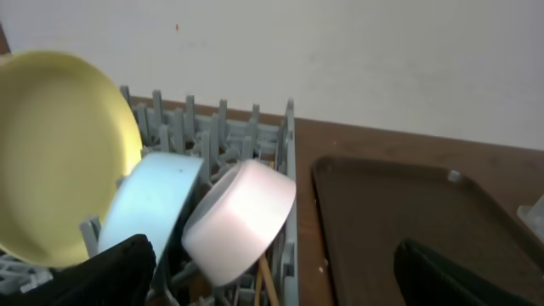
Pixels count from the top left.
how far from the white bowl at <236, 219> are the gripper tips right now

11.7 centimeters

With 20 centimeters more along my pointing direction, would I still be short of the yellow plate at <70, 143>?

no

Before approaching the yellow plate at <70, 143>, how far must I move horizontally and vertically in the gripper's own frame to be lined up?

left: 19.1 centimeters; down: 3.3 centimeters

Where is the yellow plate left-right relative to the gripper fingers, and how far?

left: 19.1 centimeters

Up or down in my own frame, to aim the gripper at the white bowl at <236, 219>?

down

